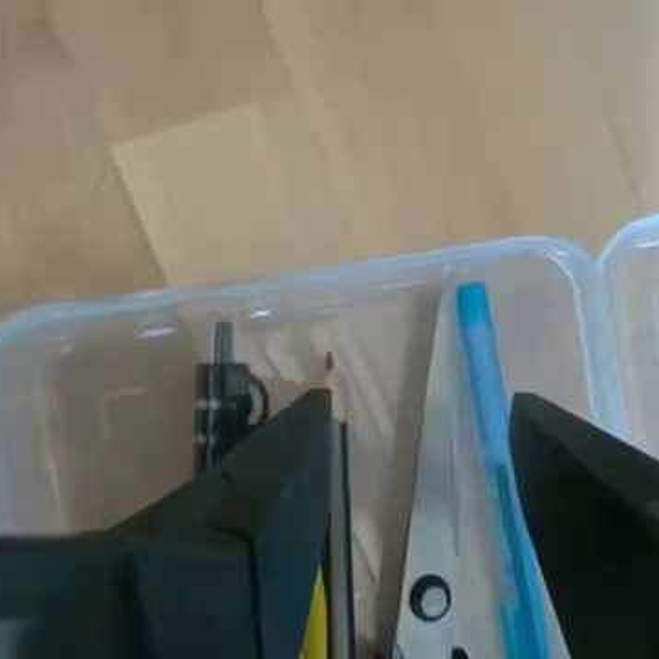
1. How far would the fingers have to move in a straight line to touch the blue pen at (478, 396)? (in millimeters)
Looks like 49 mm.
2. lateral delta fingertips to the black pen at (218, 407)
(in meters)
Roughly 0.043 m left for the black pen at (218, 407).
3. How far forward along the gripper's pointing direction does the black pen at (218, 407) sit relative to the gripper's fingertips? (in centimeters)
Estimated 2.2 cm.
